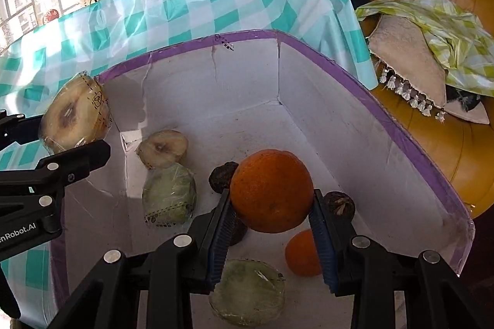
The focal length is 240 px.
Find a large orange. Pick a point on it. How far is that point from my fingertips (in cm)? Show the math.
Where the fingertips would meet: pixel (272, 203), depth ≈ 12.9 cm
Large orange: pixel (270, 184), depth ≈ 9.6 cm
Ahead = object depth - fingertip depth = 9.6 - 12.9 = -3.3 cm
Right of the fingertips ≈ -0.1 cm
Down from the fingertips ≈ -1.8 cm
Distance = √(ahead² + right² + down²) = √((-3.3)² + (-0.1)² + (-1.8)²) = 3.8 cm
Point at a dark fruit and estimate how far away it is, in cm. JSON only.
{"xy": [221, 177], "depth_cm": 23.9}
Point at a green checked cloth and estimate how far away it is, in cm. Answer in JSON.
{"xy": [117, 28], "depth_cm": 45.7}
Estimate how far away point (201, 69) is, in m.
0.287
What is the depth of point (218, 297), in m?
0.145
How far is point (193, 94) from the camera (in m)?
0.301
